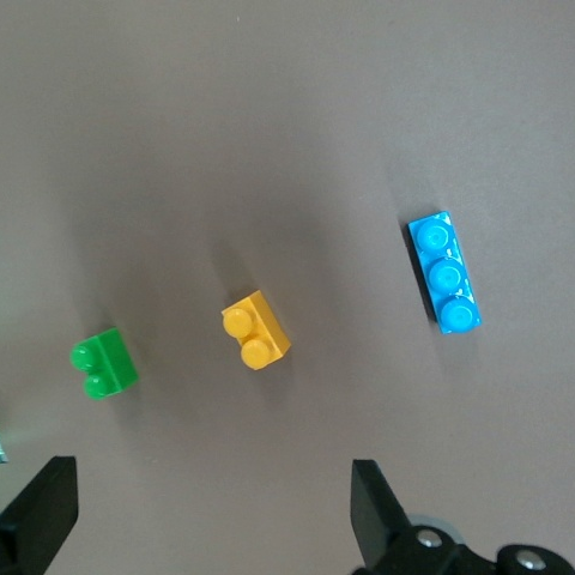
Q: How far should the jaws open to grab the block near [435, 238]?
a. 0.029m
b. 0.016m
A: a
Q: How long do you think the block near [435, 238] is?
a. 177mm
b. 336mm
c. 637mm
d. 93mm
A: d
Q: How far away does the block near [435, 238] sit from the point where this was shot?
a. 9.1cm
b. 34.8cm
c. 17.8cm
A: b
